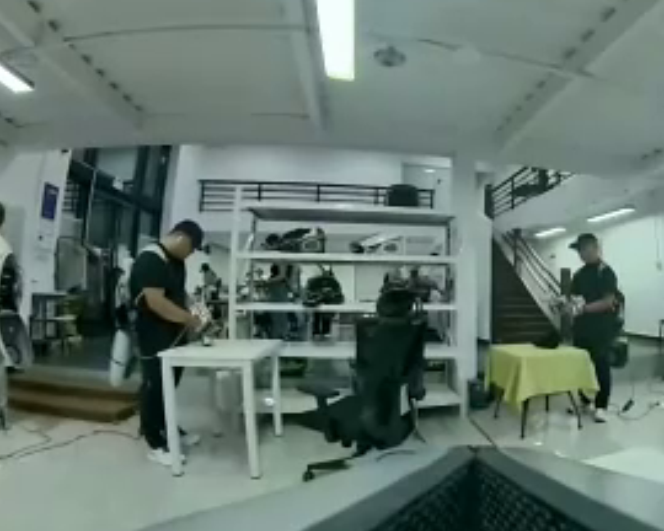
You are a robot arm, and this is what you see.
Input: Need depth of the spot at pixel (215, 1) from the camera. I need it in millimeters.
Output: Estimated at 2262 millimeters.
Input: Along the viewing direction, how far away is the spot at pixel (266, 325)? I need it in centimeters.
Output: Around 458.5 centimeters.
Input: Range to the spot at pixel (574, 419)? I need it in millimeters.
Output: Depth: 2641 millimeters.
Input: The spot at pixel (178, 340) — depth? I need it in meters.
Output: Close to 2.612 meters.
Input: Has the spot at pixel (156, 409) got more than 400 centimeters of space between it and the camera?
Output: no
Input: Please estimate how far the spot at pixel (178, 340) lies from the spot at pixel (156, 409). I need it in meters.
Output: Roughly 0.473 meters in a straight line.
